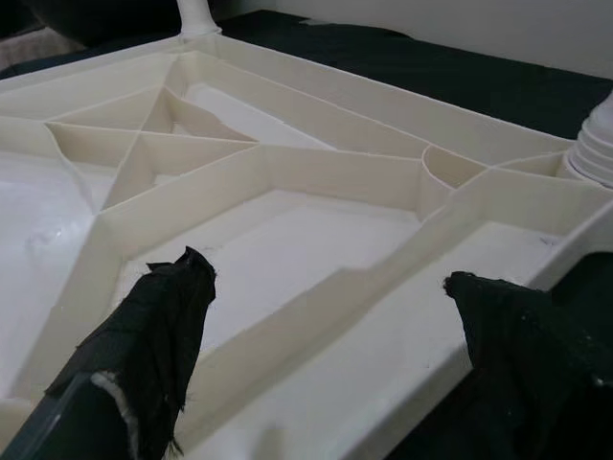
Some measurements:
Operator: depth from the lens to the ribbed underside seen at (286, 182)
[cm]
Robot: 23 centimetres
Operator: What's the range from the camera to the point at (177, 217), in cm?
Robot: 21 centimetres
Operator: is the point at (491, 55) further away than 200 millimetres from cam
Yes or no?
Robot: yes
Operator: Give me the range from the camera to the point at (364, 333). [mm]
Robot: 151 millimetres
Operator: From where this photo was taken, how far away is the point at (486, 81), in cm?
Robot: 35 centimetres
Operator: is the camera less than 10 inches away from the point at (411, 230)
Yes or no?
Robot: yes
